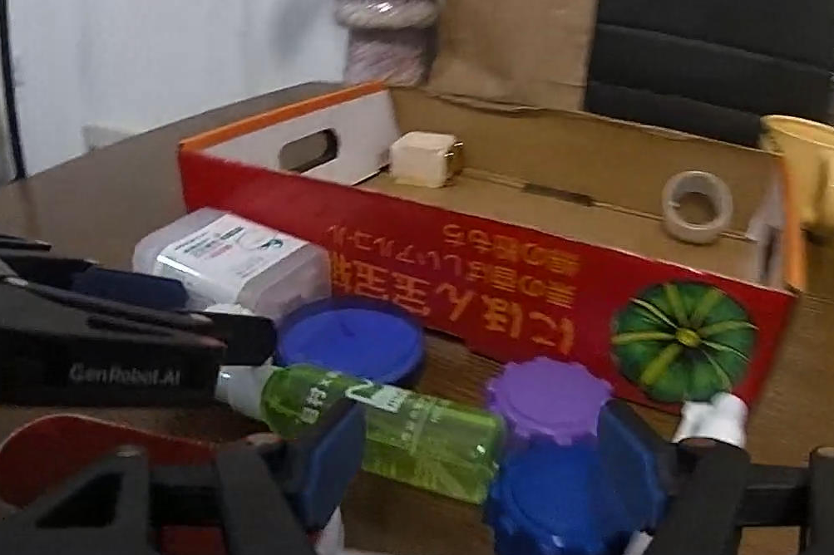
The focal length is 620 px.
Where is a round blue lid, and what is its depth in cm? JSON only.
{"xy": [352, 336], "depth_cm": 27.0}
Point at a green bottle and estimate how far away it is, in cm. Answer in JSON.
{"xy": [398, 428], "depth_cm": 20.0}
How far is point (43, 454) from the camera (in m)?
0.169
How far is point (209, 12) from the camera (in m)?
0.942
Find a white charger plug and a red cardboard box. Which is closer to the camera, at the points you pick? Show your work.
White charger plug: pixel (427, 158), depth ≈ 47.3 cm
Red cardboard box: pixel (481, 266), depth ≈ 26.7 cm
Depths: 26.7 < 47.3
Answer: red cardboard box
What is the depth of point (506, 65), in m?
0.688
